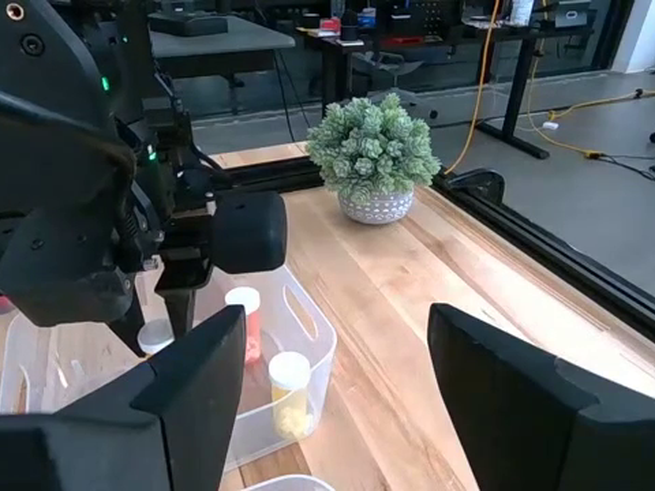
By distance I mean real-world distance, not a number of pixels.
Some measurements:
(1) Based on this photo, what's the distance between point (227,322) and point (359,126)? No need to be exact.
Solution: 0.42 m.
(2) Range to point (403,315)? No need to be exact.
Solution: 0.41 m.
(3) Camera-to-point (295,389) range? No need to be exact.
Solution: 0.26 m.
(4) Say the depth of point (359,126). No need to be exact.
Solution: 0.49 m.
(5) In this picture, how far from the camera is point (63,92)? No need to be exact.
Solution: 0.13 m.
